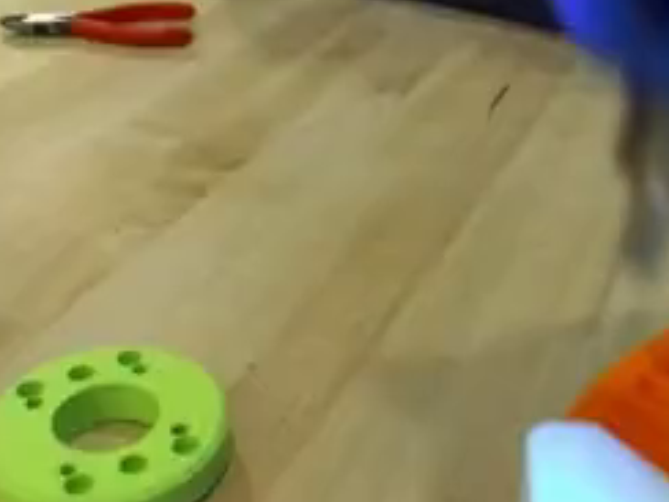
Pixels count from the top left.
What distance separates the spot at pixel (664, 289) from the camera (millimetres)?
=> 491 millimetres.
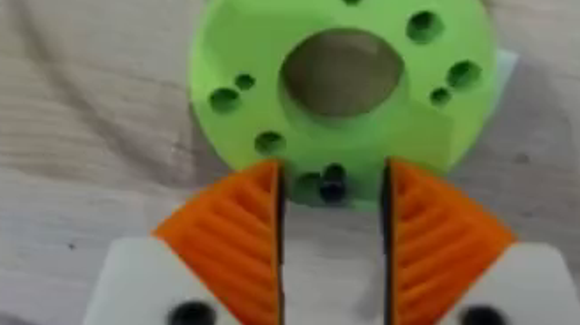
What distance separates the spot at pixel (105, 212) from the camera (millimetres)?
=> 238 millimetres.
